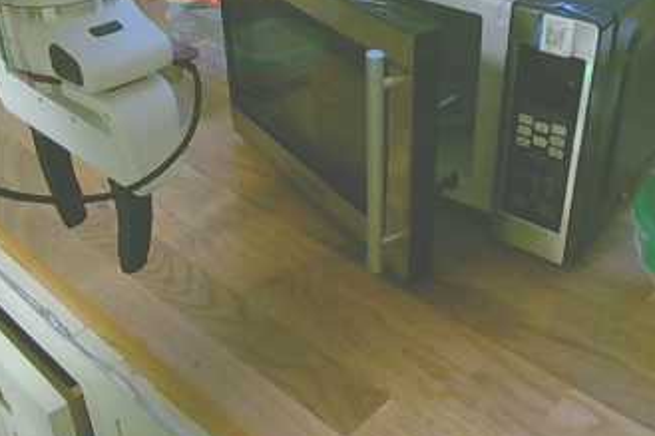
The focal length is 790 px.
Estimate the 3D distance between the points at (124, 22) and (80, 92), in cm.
5.4
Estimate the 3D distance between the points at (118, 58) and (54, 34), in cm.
4.5
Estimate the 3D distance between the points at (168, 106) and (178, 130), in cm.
1.9
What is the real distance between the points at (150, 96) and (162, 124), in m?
0.020
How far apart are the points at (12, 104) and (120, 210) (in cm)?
13.3
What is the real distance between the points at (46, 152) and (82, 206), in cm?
6.1
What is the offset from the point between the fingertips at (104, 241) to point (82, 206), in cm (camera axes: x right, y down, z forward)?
-2.5, -2.8, 2.0
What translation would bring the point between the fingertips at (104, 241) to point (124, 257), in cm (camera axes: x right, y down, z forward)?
2.9, 0.7, -4.1
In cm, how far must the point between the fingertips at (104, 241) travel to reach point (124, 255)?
5.2
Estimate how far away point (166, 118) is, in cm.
52.6
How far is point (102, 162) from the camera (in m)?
0.552
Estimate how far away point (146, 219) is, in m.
0.599
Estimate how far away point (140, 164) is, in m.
0.520
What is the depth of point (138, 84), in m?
0.516
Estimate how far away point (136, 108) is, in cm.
51.0
